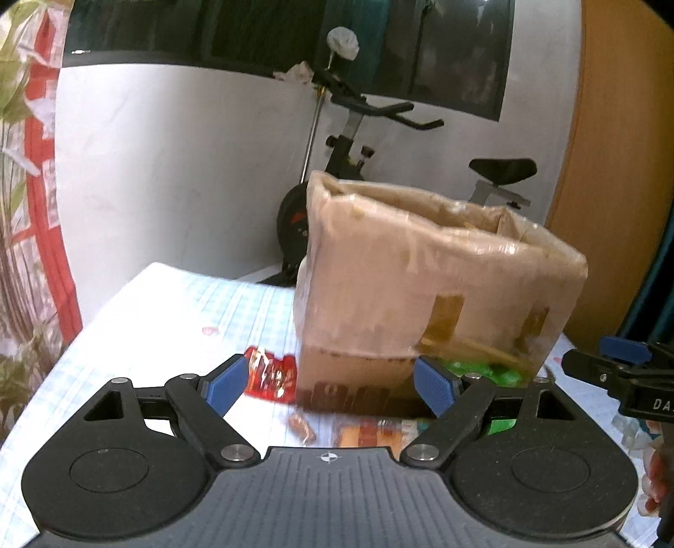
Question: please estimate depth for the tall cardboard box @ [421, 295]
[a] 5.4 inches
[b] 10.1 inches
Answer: b

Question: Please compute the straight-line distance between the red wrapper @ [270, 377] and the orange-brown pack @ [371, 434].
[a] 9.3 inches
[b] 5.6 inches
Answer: b

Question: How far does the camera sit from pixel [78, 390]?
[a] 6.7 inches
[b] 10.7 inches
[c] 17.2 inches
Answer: b

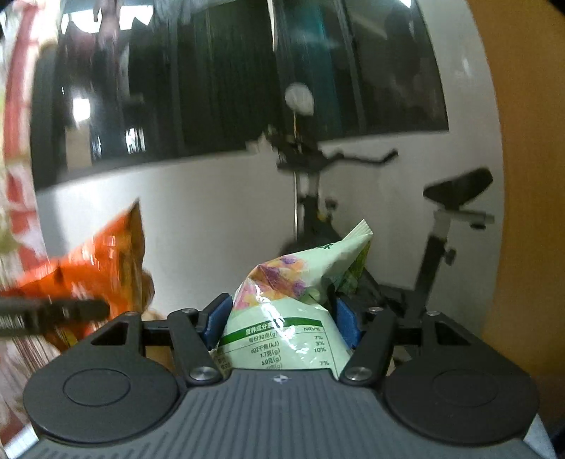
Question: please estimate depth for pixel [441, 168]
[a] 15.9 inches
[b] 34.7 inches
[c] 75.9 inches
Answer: b

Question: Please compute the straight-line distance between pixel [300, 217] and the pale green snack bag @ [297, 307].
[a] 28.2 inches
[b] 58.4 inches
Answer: b

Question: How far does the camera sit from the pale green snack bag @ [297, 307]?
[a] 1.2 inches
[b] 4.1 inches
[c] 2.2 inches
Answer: b

